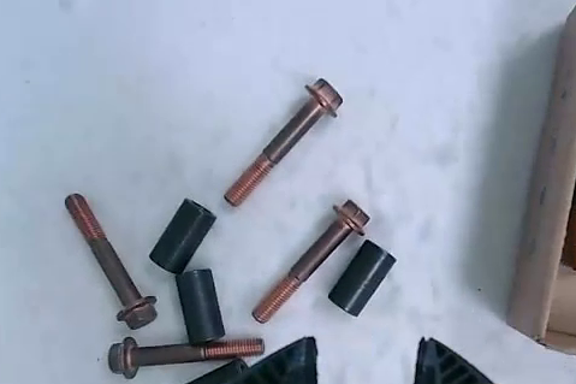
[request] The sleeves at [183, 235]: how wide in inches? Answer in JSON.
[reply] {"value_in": 0.7}
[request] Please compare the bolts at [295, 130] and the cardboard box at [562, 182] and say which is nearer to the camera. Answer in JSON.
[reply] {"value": "cardboard box"}
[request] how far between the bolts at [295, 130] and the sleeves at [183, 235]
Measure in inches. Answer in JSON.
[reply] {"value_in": 2.9}
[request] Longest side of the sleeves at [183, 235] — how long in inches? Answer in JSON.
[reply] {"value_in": 1.4}
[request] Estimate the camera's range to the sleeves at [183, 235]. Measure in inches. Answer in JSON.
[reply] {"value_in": 10.3}
